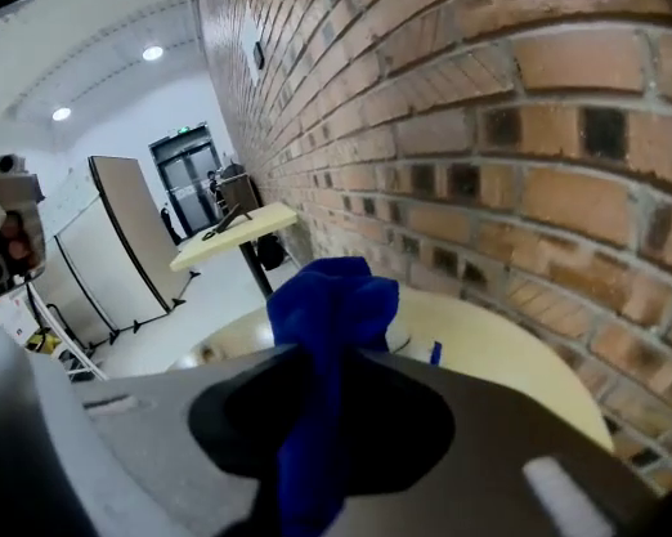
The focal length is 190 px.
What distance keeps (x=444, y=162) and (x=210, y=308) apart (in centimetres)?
213.1

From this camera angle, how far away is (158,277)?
5.720 ft

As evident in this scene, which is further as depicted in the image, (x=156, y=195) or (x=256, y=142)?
(x=156, y=195)

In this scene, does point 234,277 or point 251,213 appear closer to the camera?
point 251,213

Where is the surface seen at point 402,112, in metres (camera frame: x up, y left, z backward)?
(0.219, -0.098, -0.220)

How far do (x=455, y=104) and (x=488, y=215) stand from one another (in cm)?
13.4

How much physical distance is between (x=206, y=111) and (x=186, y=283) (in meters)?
5.194

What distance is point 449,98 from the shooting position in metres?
0.156

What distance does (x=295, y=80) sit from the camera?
0.393m

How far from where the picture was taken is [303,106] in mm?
435

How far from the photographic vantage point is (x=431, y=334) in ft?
0.794

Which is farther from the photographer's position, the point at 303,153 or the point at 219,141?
the point at 219,141

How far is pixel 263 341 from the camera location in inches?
11.59

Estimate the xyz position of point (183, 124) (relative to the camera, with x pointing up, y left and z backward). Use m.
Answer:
(4.074, 4.364, -3.755)

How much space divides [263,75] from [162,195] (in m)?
6.218

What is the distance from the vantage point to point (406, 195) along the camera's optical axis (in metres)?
0.302

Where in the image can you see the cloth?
(332, 304)

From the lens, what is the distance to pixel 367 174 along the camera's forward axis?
362 mm
